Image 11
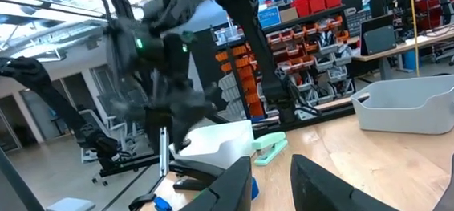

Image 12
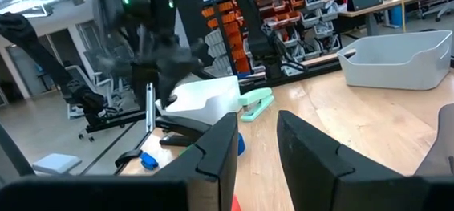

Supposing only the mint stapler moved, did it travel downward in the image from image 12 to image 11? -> yes
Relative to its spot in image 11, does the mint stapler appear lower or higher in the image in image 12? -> higher
